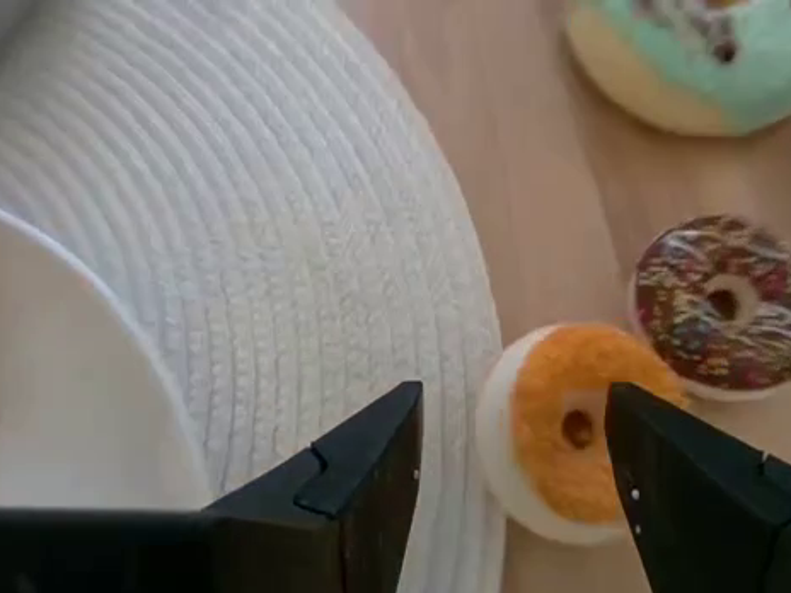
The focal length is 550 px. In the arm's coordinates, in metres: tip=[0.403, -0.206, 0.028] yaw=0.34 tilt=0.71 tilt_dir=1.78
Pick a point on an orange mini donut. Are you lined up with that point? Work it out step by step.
Orange mini donut: at (571, 426)
Going straight down, the gripper lands at: (497, 414)
Offset right in the image: about 0.016 m
Offset up in the image: about -0.003 m
Image right, in the arm's axes = (cos(yaw), sin(yaw)) = (cos(0.34), sin(0.34)) = (0.943, 0.333)
Image up, in the arm's axes = (-sin(yaw), cos(yaw)) = (-0.333, 0.943)
Move = offset right * image right + offset up * image up = 0.016 * (0.943, 0.333) + (-0.003) * (-0.333, 0.943) = (0.016, 0.002) m
New position = tip + move = (0.403, -0.206) + (0.016, 0.002) = (0.419, -0.204) m
Length of the move = sqrt(0.016^2 + 0.002^2) = 0.016 m
Lined up (within 0.02 m)? 0.016 < 0.02, so yes
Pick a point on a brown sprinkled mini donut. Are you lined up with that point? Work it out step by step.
Brown sprinkled mini donut: at (727, 304)
Going straight down, the gripper lands at: (497, 414)
Offset right in the image: about 0.058 m
Offset up in the image: about 0.029 m
Image right, in the arm's axes = (cos(yaw), sin(yaw)) = (cos(0.34), sin(0.34)) = (0.943, 0.333)
Image up, in the arm's axes = (-sin(yaw), cos(yaw)) = (-0.333, 0.943)
Move = offset right * image right + offset up * image up = 0.058 * (0.943, 0.333) + 0.029 * (-0.333, 0.943) = (0.045, 0.047) m
New position = tip + move = (0.403, -0.206) + (0.045, 0.047) = (0.448, -0.159) m
Length of the move = sqrt(0.045^2 + 0.047^2) = 0.065 m
Lined up (within 0.02 m)? 0.065 >= 0.02, so no
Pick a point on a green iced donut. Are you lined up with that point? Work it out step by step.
Green iced donut: at (713, 57)
Going straight down, the gripper lands at: (497, 414)
Offset right in the image: about 0.056 m
Offset up in the image: about 0.089 m
Image right, in the arm's axes = (cos(yaw), sin(yaw)) = (cos(0.34), sin(0.34)) = (0.943, 0.333)
Image up, in the arm's axes = (-sin(yaw), cos(yaw)) = (-0.333, 0.943)
Move = offset right * image right + offset up * image up = 0.056 * (0.943, 0.333) + 0.089 * (-0.333, 0.943) = (0.023, 0.103) m
New position = tip + move = (0.403, -0.206) + (0.023, 0.103) = (0.426, -0.103) m
Length of the move = sqrt(0.023^2 + 0.103^2) = 0.106 m
Lined up (within 0.02 m)? 0.106 >= 0.02, so no
